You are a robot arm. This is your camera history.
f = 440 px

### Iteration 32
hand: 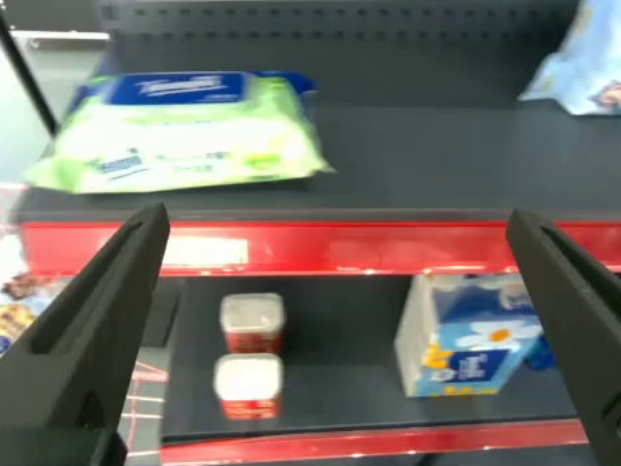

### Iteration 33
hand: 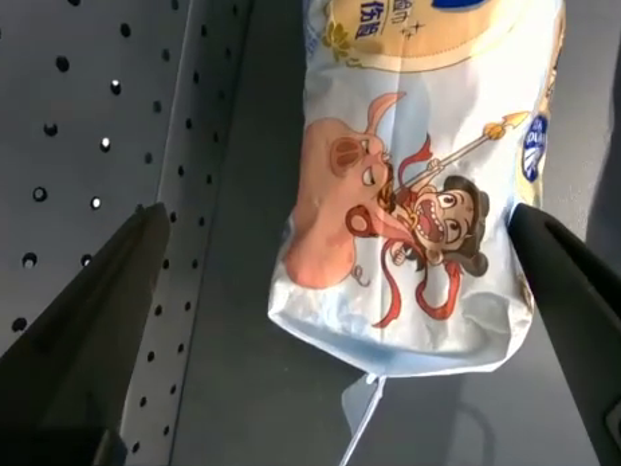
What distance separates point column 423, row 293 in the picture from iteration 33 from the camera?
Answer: 111 mm
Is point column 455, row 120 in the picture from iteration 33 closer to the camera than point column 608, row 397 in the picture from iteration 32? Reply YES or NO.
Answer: NO
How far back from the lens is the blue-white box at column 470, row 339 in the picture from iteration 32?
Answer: 537 mm
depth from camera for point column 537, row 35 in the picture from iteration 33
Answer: 114 mm
